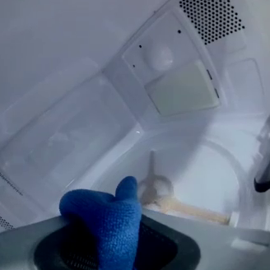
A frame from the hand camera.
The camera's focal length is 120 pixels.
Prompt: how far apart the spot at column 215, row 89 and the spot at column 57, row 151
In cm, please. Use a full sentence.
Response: Measured point to point, the spot at column 215, row 89 and the spot at column 57, row 151 are 27.6 centimeters apart.

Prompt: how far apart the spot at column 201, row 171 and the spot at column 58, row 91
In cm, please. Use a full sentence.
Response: Measured point to point, the spot at column 201, row 171 and the spot at column 58, row 91 are 24.6 centimeters apart.

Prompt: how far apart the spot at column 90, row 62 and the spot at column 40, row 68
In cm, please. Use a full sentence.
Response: Measured point to point, the spot at column 90, row 62 and the spot at column 40, row 68 are 9.1 centimeters apart.

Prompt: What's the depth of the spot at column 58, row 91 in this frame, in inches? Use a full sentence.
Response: Looking through the camera, the spot at column 58, row 91 is about 7.4 inches away.

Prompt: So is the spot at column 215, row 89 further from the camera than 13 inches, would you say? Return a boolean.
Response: false

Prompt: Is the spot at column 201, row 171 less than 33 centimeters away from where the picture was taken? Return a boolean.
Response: true

